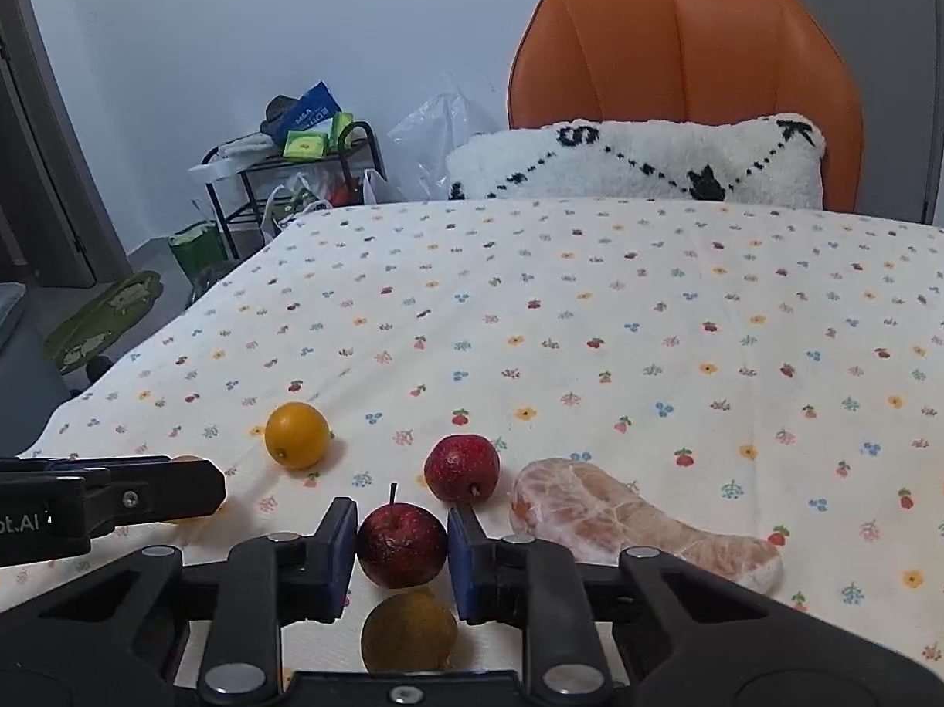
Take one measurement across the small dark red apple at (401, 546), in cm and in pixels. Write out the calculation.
Physical span ≈ 2.0 cm
Endpoints: (366, 517), (435, 575)
Apparent span = √((435 − 366)² + (575 − 517)²) = 90 px
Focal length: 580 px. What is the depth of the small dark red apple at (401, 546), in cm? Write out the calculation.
Depth = focal length × physical span ÷ apparent span = 580 × 2.0 ÷ 90 = 12.9 cm
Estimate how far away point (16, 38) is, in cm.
178.8
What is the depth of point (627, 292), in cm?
27.2
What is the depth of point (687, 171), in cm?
58.5
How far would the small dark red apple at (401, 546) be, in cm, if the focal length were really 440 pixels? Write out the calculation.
Depth = focal length × physical span ÷ apparent span = 440 × 2.0 ÷ 90 = 9.8 cm
